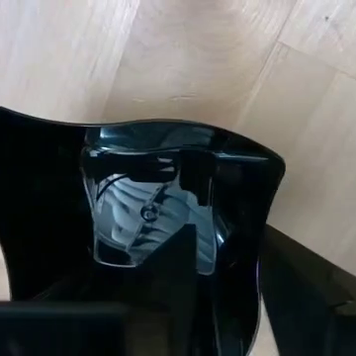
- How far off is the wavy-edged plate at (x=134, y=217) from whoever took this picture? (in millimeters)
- Approximately 108 millimetres.
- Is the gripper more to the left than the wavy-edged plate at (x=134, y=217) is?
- Nope.
